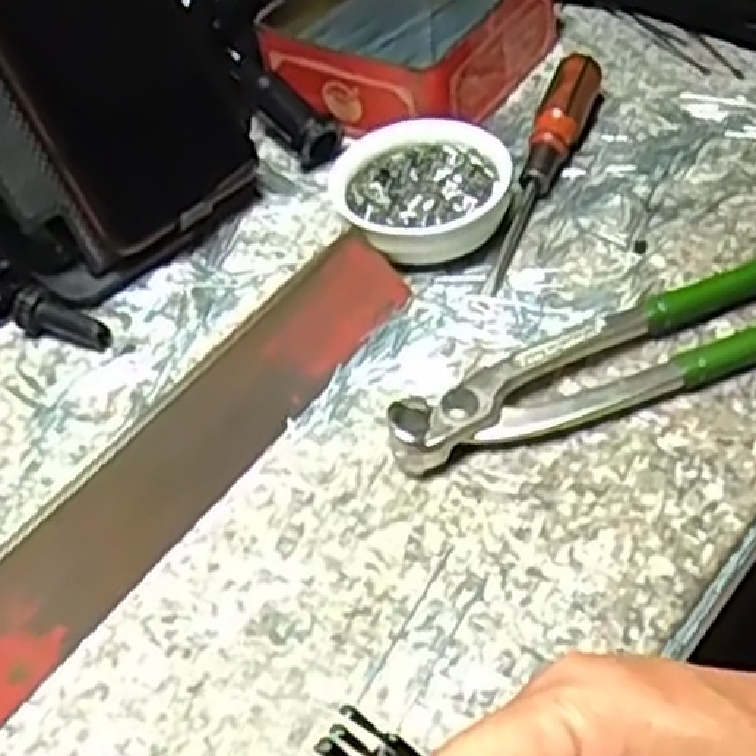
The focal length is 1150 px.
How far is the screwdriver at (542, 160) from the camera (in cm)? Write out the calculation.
Edge pixels: (589, 56), (485, 292)
Physical span parallel to the image plane ~ 10.9 cm
Span in pixels = sqrt((589 - 485)**2 + (292 - 56)**2) = 258 px
Distance = focal length * physical span / span in pixels = 1150 * 10.9 / 258 = 48.6 cm
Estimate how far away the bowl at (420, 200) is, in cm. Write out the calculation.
Edge pixels: (327, 188), (511, 188)
Physical span parallel to the image plane ~ 7.6 cm
Span in pixels = 511 - 327 = 184 px
Distance = focal length * physical span / span in pixels = 1150 * 7.6 / 184 = 47.5 cm
